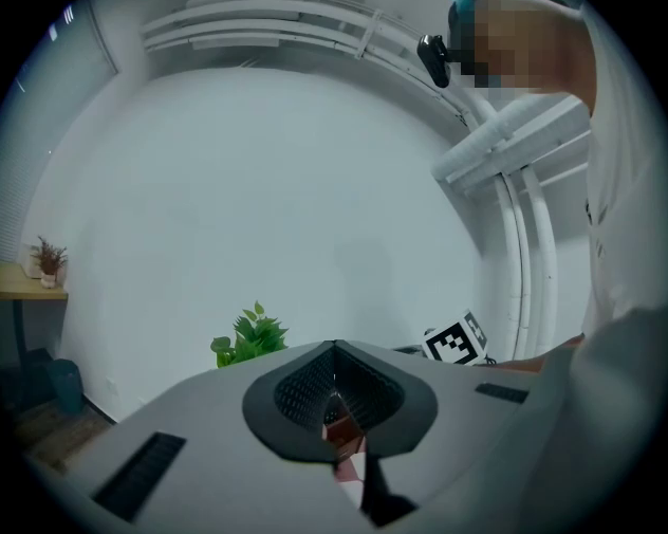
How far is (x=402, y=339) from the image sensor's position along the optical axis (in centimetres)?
67.5

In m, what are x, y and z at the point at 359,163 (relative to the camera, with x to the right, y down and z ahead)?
(0.133, -0.527, 0.723)

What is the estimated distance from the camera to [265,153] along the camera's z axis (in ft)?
1.964

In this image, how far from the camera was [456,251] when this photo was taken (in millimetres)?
847

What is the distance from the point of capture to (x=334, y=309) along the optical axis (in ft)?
2.004

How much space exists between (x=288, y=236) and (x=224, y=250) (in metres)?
0.245

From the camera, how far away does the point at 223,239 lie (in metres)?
0.523

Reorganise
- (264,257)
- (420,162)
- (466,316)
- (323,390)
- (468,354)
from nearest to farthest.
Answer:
1. (323,390)
2. (468,354)
3. (466,316)
4. (264,257)
5. (420,162)

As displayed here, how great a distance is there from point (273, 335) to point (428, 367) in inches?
18.22

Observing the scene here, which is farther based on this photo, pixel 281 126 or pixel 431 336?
pixel 281 126

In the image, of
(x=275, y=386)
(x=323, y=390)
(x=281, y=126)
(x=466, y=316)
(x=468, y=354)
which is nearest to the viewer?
(x=275, y=386)

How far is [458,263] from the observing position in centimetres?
84.1

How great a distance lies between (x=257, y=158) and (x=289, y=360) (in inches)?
31.66

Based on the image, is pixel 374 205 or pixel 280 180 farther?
pixel 374 205

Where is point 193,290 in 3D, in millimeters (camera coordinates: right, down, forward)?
(-514, 87, 473)

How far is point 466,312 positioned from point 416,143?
1250mm

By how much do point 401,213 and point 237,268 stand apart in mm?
778

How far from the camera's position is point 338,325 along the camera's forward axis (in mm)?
608

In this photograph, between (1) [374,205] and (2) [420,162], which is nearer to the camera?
(1) [374,205]

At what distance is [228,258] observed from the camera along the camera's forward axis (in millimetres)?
523

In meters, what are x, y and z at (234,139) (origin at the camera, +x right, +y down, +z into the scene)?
(-0.477, -0.613, 0.564)

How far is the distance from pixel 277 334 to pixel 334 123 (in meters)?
1.066

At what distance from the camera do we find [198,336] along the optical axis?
0.457m
